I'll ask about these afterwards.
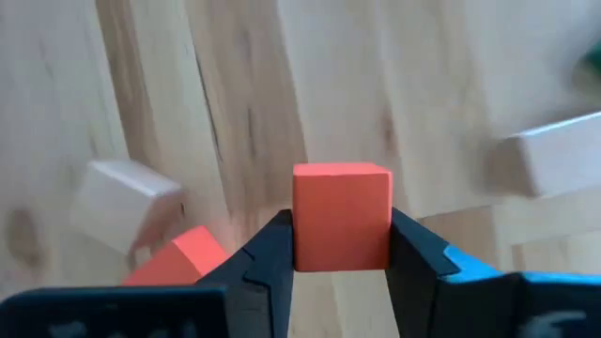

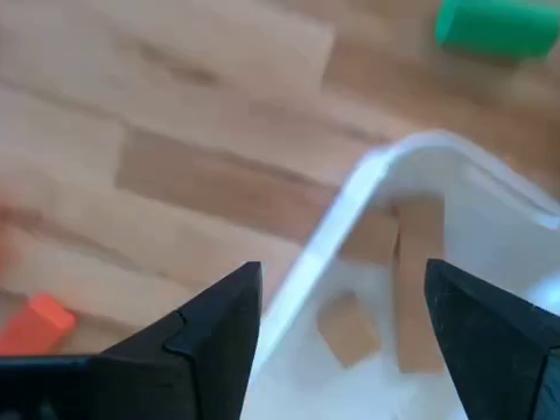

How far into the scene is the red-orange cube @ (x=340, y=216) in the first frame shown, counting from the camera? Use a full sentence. From the lens, the red-orange cube @ (x=340, y=216) in the first frame shown is about 9.1 centimeters away.
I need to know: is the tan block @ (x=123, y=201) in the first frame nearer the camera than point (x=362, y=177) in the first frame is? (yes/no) No.
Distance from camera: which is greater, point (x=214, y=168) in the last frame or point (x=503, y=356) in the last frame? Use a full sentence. Ranking point (x=214, y=168) in the last frame and point (x=503, y=356) in the last frame by depth, the farther comes out as point (x=214, y=168) in the last frame.
